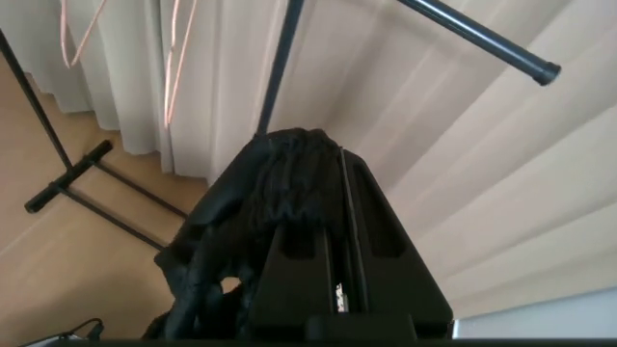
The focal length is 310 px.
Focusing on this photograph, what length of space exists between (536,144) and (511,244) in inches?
15.20

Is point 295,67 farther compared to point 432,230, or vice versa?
point 432,230

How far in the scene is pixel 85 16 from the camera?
970 millimetres

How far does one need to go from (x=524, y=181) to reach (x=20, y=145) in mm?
1851

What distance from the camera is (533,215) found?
2.544 ft

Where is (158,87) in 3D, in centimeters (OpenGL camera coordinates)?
(-48.7, 28.7, -101.5)

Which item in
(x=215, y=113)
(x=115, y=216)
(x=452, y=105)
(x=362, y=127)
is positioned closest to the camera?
(x=452, y=105)

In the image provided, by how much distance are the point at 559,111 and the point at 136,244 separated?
4.582 ft

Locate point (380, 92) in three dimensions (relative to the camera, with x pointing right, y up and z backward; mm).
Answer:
(168, 193, -726)

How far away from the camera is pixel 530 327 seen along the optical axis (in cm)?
100.6

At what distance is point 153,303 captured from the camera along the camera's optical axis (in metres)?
1.162

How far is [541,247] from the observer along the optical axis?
33.34 inches

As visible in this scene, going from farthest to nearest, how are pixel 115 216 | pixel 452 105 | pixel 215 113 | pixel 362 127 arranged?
pixel 115 216
pixel 215 113
pixel 362 127
pixel 452 105

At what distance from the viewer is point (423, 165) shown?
816 mm

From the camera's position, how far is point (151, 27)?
32.98 inches

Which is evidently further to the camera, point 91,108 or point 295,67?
point 91,108

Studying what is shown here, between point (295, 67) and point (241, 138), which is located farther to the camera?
point (241, 138)

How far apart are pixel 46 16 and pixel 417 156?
1.315 metres

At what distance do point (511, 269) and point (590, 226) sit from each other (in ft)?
1.008

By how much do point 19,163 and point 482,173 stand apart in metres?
1.709

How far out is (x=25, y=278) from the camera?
42.37 inches

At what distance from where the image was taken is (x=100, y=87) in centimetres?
122.6

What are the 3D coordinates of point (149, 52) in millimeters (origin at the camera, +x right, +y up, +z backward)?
(-462, 359, -906)
